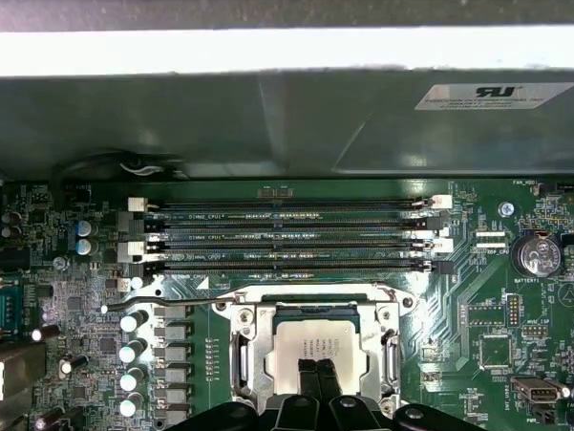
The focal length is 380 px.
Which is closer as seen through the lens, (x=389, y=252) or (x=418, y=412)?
(x=418, y=412)

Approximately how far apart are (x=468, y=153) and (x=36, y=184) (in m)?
0.206

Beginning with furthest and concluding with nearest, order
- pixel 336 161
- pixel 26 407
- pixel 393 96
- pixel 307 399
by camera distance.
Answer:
1. pixel 26 407
2. pixel 336 161
3. pixel 307 399
4. pixel 393 96

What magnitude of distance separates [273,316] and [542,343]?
13.9 cm

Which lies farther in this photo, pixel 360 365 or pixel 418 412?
pixel 360 365

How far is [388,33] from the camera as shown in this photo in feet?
0.149

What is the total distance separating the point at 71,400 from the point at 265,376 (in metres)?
0.101

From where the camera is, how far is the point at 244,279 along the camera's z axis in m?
0.190

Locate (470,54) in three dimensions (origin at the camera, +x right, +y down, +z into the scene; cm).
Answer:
(2.2, -1.9, 4.5)

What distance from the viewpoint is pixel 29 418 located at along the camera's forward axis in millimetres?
187

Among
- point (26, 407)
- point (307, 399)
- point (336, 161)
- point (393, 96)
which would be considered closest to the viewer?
point (393, 96)

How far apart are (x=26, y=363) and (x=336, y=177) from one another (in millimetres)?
174

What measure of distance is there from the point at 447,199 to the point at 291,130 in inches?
3.74

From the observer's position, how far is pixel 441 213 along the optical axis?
176mm

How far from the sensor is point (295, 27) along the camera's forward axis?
45 millimetres

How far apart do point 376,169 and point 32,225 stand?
17.7 cm

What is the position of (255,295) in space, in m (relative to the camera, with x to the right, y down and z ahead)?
(-0.016, 0.040, 0.188)

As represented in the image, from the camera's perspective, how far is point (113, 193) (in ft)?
0.635

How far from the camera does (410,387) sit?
188 millimetres

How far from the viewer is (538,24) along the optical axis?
45mm

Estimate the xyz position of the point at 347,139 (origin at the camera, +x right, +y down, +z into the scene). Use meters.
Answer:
(0.020, -0.025, 0.127)

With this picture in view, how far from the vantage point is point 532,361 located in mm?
188

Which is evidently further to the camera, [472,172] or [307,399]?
[472,172]
